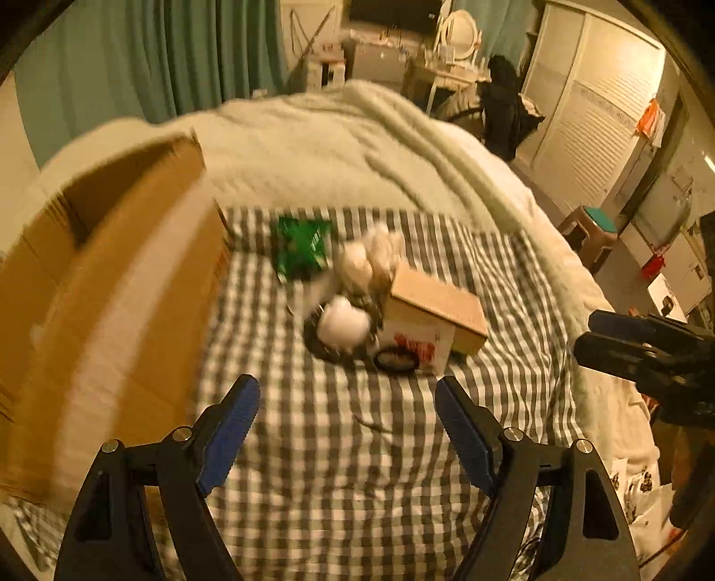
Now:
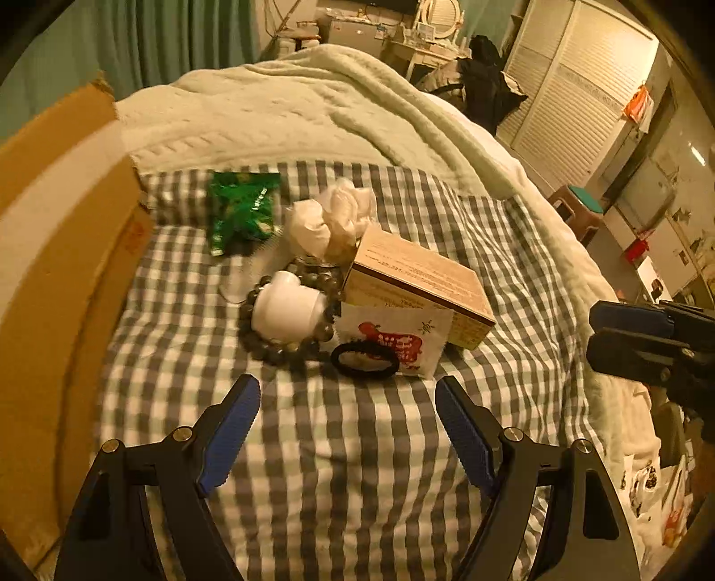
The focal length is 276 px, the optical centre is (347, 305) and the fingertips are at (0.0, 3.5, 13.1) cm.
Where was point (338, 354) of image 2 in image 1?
[377, 356]
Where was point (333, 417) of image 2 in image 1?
[374, 397]
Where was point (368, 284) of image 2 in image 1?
[399, 307]
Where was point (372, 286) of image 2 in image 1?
[402, 308]
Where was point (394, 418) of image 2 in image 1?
[415, 400]
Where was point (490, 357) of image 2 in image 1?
[486, 362]
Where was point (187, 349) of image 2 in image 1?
[265, 351]
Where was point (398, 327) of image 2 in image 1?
[419, 337]
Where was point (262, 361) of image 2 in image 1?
[323, 360]
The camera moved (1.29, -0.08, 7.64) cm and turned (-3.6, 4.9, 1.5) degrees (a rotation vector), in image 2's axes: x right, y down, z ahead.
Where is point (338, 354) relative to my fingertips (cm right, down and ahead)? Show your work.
Match in image 1: (377, 356)
Lens distortion: too large to triangulate
Depth ≈ 15.7 cm
Right of the camera = (x - centre x) × depth / focal length = (338 - 347) × 15.7 / 276 = -0.5 cm
Down from the camera = (y - centre y) × depth / focal length = (354 - 305) × 15.7 / 276 = 2.8 cm
Offset = (right, down, depth) - fingertips = (-0.5, 2.8, 15.7) - (0.0, 3.5, 13.1) = (-0.5, -0.7, 2.6) cm
Between the fingers? no
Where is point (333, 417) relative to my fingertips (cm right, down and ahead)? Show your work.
Match in image 1: (374, 397)
Lens distortion: small
With the camera's turn undone = (374, 397) rotated by (3.6, -4.9, -1.5) degrees = (352, 377)
Disparity in y = 377 - 417 = -40 px
Pixels from centre = 377 - 305 = 72 px
Depth = (focal length × move down - pixels from centre × move ahead) / disparity = (276 × (-0.08) - 72 × 7.64) / (-40) = (-22.08 - 550.08) / (-40) = -572.16 / (-40) = 14.3 cm
Right of the camera ≈ -0.8 cm
Down from the camera ≈ 6.2 cm
Offset = (right, down, depth) - fingertips = (-0.8, 6.2, 14.3) - (0.0, 3.5, 13.1) = (-0.8, 2.7, 1.2) cm
Between the fingers? no
